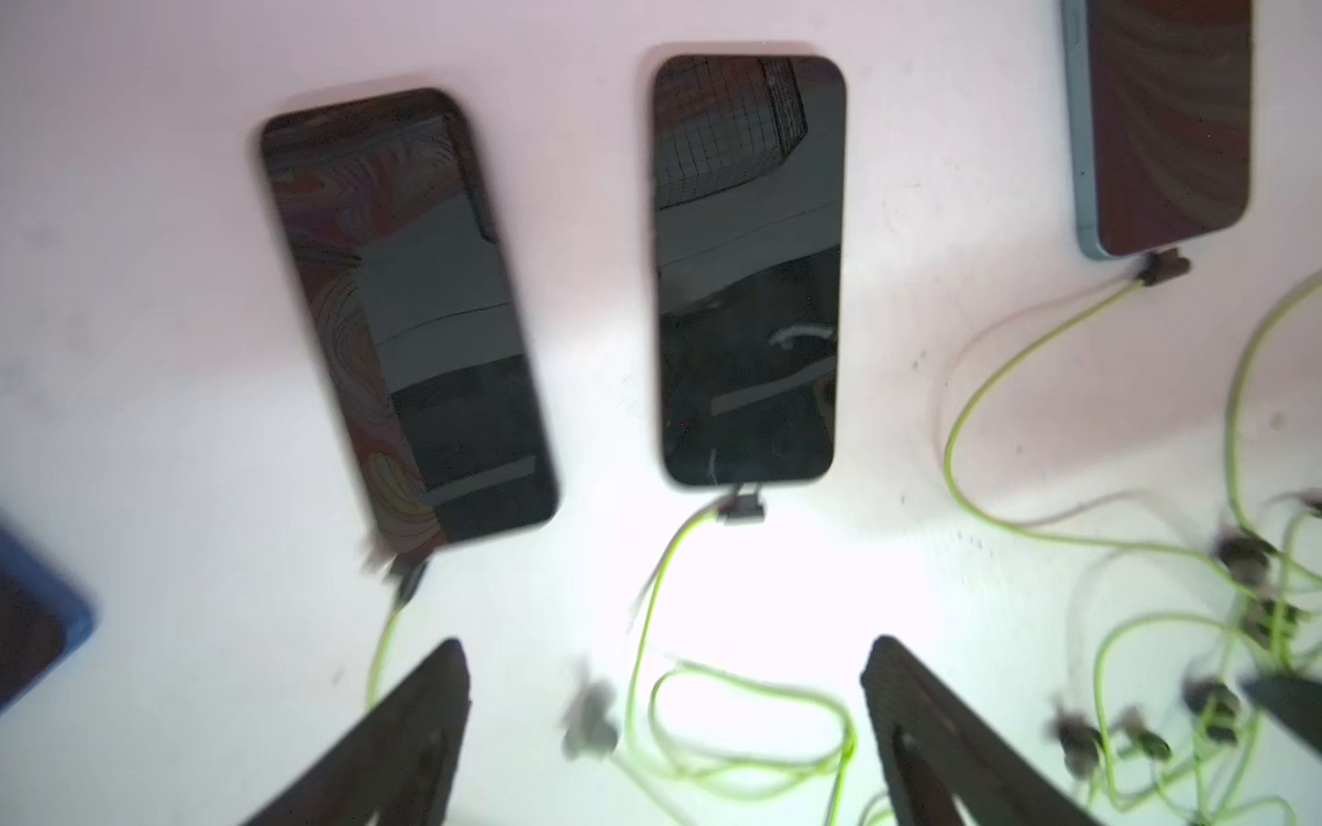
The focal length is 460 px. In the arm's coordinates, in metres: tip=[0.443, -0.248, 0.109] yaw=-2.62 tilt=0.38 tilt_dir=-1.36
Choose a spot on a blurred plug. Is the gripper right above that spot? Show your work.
Blurred plug: pixel (408, 572)
Spot straight below the gripper: (636, 511)
Offset right in the picture: about -0.089 m
Offset up in the picture: about -0.019 m
Picture right, in the arm's axes = (cos(yaw), sin(yaw)) = (cos(-2.62), sin(-2.62)) = (-0.867, -0.498)
Picture up, in the arm's axes = (-sin(yaw), cos(yaw)) = (0.498, -0.867)
Move = offset right * picture right + offset up * picture up = -0.089 * (-0.867, -0.498) + (-0.019) * (0.498, -0.867) = (0.068, 0.061) m
Goal = tip + move = (0.443, -0.248) + (0.068, 0.061) = (0.511, -0.187) m
Length of the move = sqrt(0.068^2 + 0.061^2) = 0.091 m
Lined up (within 0.02 m)? 0.091 >= 0.02, so no
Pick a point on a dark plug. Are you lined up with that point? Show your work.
Dark plug: pixel (1162, 270)
Spot straight below the gripper: (636, 511)
Offset right in the picture: about 0.220 m
Offset up in the picture: about 0.090 m
Picture right, in the arm's axes = (cos(yaw), sin(yaw)) = (cos(-2.62), sin(-2.62)) = (-0.867, -0.498)
Picture up, in the arm's axes = (-sin(yaw), cos(yaw)) = (0.498, -0.867)
Move = offset right * picture right + offset up * picture up = 0.220 * (-0.867, -0.498) + 0.090 * (0.498, -0.867) = (-0.146, -0.188) m
Goal = tip + move = (0.443, -0.248) + (-0.146, -0.188) = (0.297, -0.436) m
Length of the move = sqrt((-0.146)^2 + (-0.188)^2) = 0.238 m
Lined up (within 0.02 m)? 0.238 >= 0.02, so no
